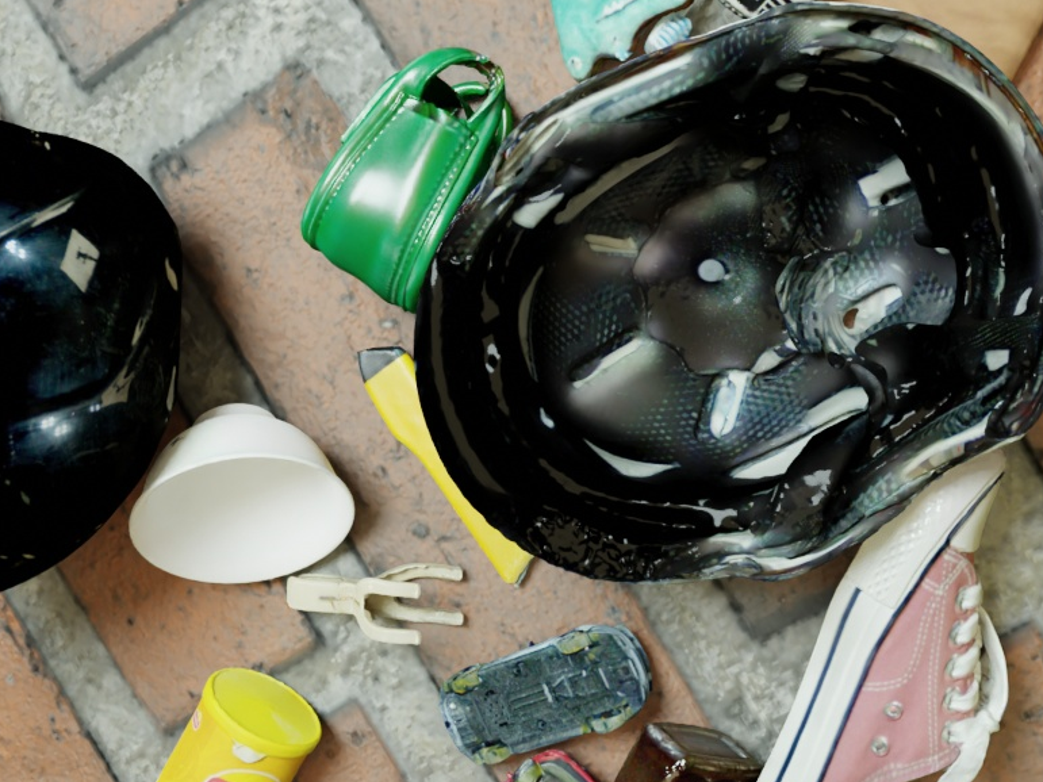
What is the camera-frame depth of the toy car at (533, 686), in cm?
67.4
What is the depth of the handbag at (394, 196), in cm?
60.5
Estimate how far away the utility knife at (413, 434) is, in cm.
68.0
